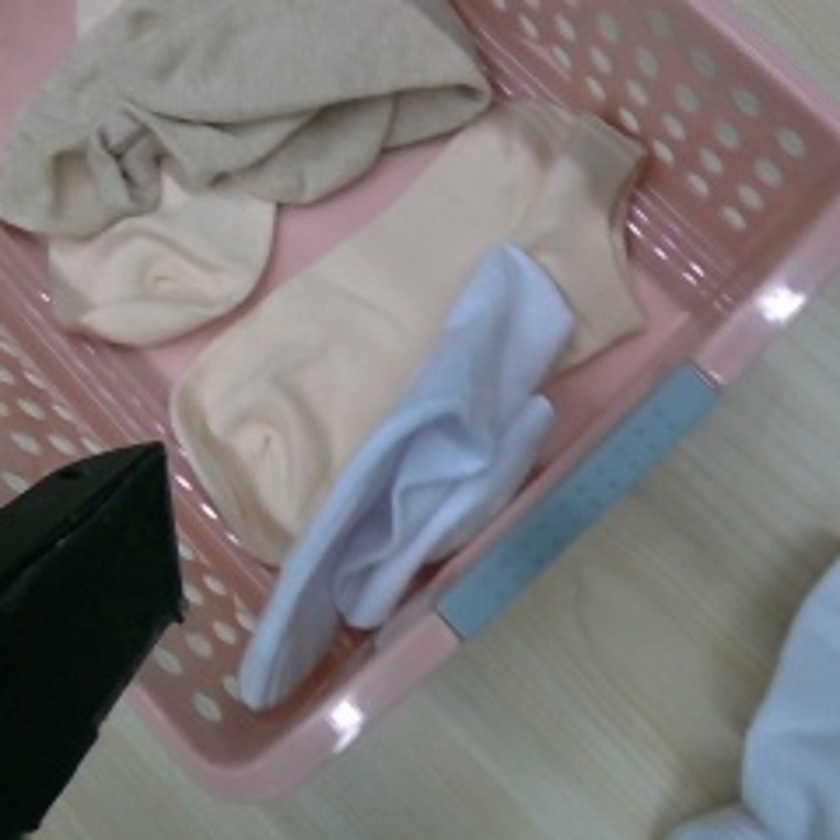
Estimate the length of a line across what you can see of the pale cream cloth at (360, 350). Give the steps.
Actual size ≈ 17.0 cm
Endpoints: (194, 460), (636, 171)
Size in pixels = sqrt((636 - 194)^2 + (460 - 171)^2) = 528 px
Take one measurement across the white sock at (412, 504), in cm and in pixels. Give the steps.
Actual size ≈ 13.7 cm
Endpoints: (293, 687), (554, 289)
Size in pixels = sqrt((554 - 293)^2 + (687 - 289)^2) = 476 px
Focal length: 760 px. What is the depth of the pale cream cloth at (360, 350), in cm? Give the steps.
Distance = focal length * actual size / size in pixels = 760 * 17.0 / 528 = 24.5 cm
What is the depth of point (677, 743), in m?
0.24
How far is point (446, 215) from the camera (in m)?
0.26
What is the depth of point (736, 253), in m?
0.24
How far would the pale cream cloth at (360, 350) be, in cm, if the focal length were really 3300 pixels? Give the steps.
Distance = focal length * actual size / size in pixels = 3300 * 17.0 / 528 = 106.2 cm
